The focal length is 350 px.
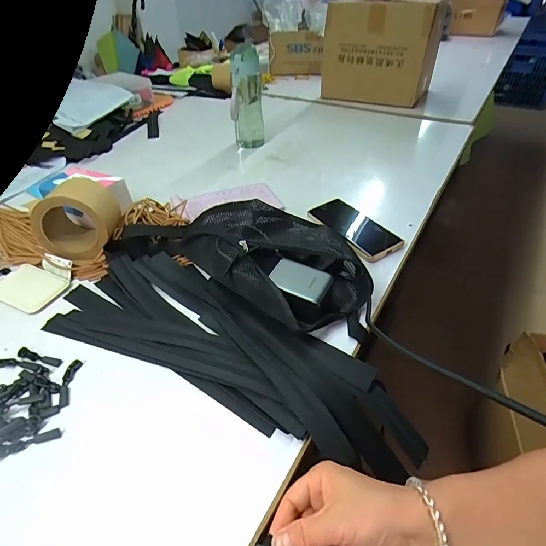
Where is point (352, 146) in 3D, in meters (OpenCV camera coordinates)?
(0.250, -0.399, 1.113)

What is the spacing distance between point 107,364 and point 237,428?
175 mm

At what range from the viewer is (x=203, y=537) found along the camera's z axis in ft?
1.002

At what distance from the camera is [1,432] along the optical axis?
1.158 feet

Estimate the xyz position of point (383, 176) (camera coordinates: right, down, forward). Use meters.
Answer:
(0.368, -0.321, 1.170)

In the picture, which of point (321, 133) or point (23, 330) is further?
point (321, 133)

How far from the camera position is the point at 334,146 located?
1150mm

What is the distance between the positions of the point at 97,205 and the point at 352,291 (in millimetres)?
386

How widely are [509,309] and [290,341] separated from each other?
1.684m

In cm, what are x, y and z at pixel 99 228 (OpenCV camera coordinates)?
(-25.3, -6.4, 51.5)

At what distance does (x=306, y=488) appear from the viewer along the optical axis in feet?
1.032

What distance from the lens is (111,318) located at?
18.23 inches

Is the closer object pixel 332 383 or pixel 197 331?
pixel 332 383

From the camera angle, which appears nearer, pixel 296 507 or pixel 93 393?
pixel 296 507

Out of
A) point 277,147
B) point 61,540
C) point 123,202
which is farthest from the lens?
point 277,147

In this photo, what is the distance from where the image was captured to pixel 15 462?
33.6 centimetres

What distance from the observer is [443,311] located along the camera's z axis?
1819mm

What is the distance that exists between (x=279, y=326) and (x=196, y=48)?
127.5 centimetres

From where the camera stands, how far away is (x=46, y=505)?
0.315 m

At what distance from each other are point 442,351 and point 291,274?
5.751 ft

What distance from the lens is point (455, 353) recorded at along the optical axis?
6.180ft

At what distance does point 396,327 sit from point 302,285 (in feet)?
5.339

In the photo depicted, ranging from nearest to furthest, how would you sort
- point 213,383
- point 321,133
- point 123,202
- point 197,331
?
point 213,383 < point 197,331 < point 123,202 < point 321,133
